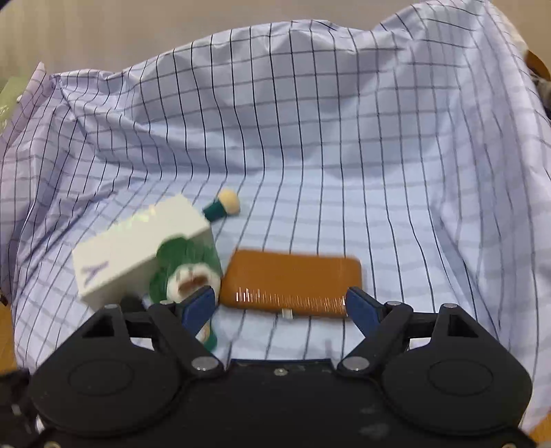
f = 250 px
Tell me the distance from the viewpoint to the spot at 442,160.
approximately 0.349m
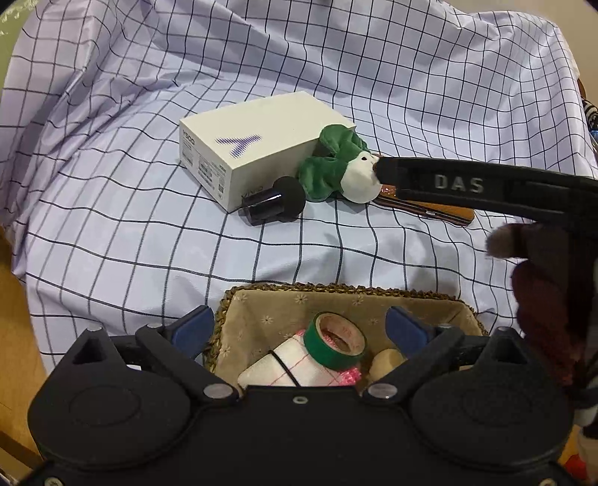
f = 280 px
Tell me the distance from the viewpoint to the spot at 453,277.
approximately 0.254m
